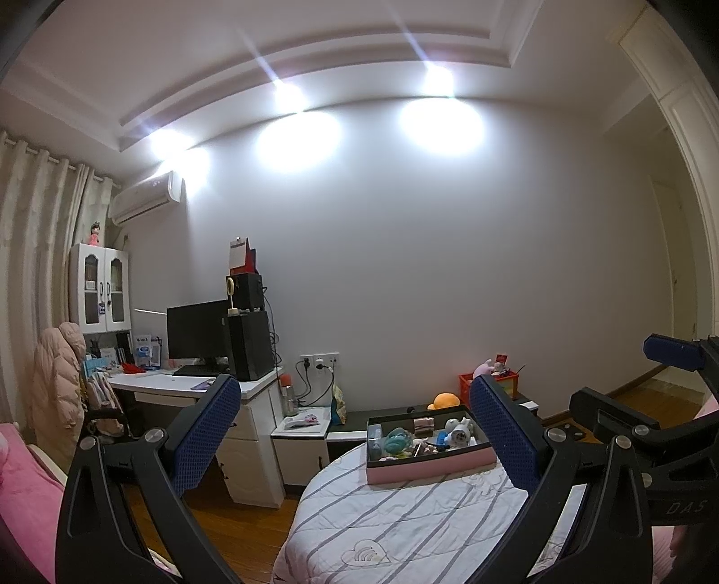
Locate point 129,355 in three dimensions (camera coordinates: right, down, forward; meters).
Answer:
(-1.928, 0.514, 1.769)

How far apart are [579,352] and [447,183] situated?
1.566 m

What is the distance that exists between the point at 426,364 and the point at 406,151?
4.583 ft

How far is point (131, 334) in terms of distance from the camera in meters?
1.830

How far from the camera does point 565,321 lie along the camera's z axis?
153.1cm

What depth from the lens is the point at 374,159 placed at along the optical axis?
168.4cm

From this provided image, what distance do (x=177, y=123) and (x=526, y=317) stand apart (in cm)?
287.6

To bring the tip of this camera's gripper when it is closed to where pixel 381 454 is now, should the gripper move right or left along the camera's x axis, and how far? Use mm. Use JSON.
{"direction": "right", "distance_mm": 64}

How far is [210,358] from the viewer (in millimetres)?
1644

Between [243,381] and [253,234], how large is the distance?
95.7cm

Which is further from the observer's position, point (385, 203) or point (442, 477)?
point (385, 203)

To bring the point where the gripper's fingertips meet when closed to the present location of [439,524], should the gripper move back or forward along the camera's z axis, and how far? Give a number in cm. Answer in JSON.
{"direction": "forward", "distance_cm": 18.2}

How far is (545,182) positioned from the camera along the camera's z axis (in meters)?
1.570

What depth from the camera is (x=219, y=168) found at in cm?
179.6

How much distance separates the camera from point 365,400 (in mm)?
1634

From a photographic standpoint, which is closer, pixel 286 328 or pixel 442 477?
pixel 442 477

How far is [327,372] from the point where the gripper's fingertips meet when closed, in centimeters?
157.9

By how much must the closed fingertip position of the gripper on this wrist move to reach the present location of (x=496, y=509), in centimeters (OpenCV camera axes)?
(23.8, 32.0, 18.1)

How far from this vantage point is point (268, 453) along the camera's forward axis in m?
1.228

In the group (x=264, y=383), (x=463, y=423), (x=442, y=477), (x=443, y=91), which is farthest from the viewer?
(x=443, y=91)

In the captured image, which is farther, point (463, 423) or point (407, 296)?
point (407, 296)

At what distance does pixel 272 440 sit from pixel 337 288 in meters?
0.958

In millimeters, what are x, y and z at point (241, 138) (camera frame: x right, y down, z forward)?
(-876, -1234, 1791)

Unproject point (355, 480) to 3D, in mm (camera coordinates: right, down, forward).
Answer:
(5, 387, 489)

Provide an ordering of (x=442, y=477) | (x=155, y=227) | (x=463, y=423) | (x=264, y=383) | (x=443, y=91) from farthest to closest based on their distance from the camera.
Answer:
(x=155, y=227) → (x=443, y=91) → (x=264, y=383) → (x=463, y=423) → (x=442, y=477)

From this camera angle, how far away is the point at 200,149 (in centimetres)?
183.4

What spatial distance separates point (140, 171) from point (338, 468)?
297.2 cm
